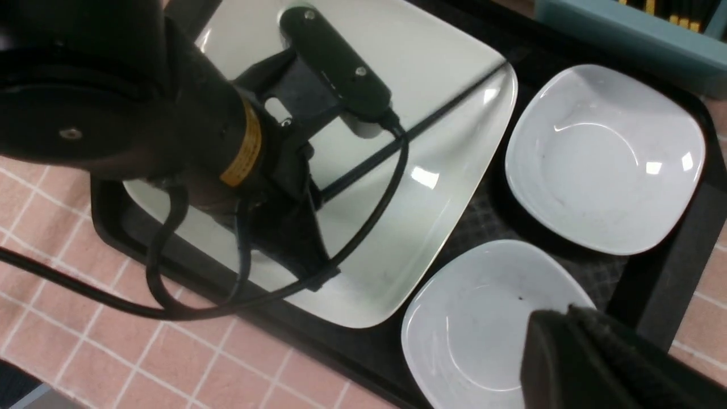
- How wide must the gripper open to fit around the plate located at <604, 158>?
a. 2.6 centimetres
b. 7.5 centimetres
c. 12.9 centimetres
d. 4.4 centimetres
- c
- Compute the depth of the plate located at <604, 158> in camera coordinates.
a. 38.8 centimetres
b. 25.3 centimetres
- a
